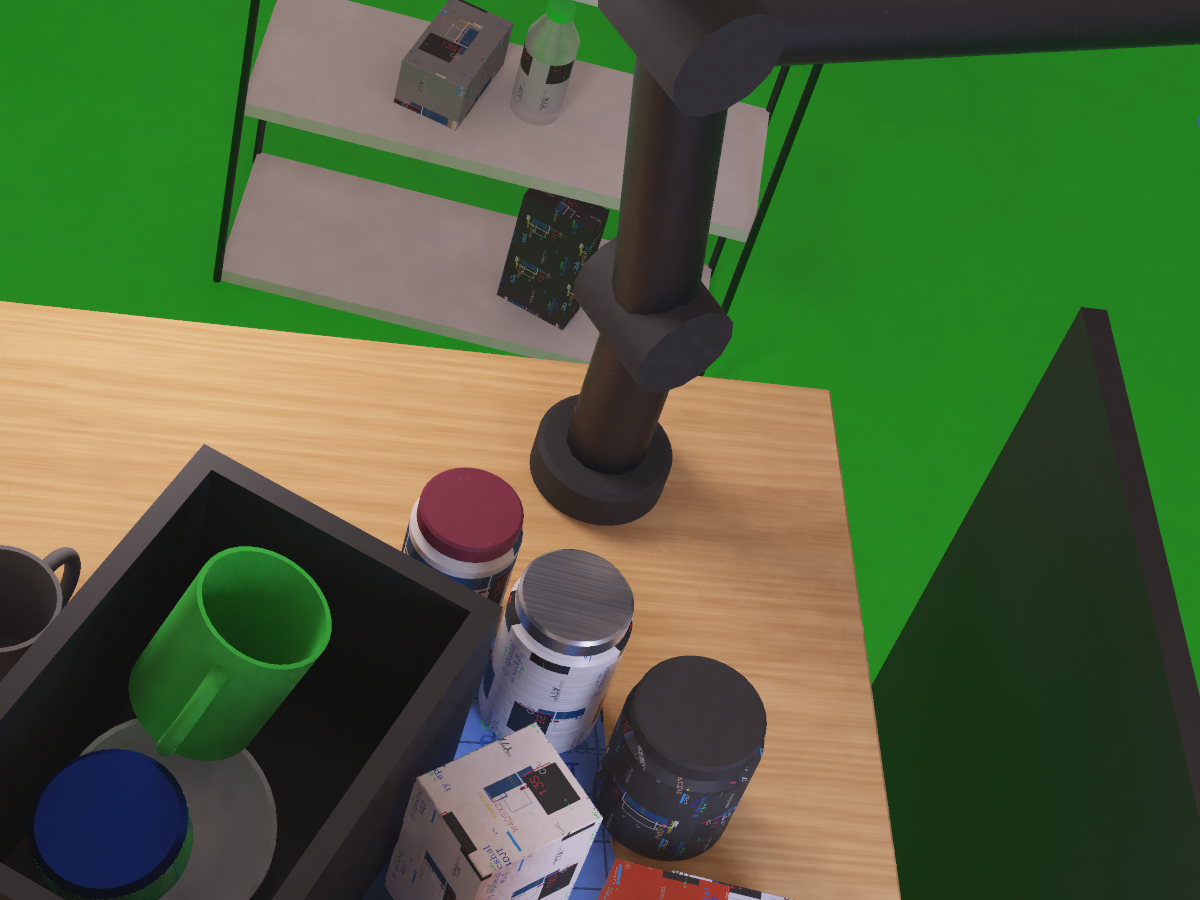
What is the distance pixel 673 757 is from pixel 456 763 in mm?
135

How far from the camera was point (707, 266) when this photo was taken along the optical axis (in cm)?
291.4

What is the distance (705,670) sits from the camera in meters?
1.441

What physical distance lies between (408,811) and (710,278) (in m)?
1.641

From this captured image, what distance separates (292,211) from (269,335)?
1.168 metres

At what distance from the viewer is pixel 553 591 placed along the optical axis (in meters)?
1.432

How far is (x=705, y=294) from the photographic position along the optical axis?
1.508 m

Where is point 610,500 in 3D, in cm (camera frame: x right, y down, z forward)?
(0.7, 3.4, 161.1)

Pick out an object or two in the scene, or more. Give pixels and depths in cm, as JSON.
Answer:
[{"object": "can", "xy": [111, 828], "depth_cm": 127.3}, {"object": "mug", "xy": [214, 679], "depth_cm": 127.0}]

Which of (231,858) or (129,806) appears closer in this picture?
(129,806)

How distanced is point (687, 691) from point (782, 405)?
36.8cm

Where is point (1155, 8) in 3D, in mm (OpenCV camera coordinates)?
(333, -265, 1434)

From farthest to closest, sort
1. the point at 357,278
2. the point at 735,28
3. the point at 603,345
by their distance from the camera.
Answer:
the point at 357,278, the point at 603,345, the point at 735,28

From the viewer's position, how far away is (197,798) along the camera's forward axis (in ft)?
4.510

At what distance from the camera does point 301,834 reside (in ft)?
4.704

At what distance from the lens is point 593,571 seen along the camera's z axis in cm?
144.8

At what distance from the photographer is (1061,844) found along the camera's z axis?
1.660m

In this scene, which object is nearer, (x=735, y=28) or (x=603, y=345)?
(x=735, y=28)
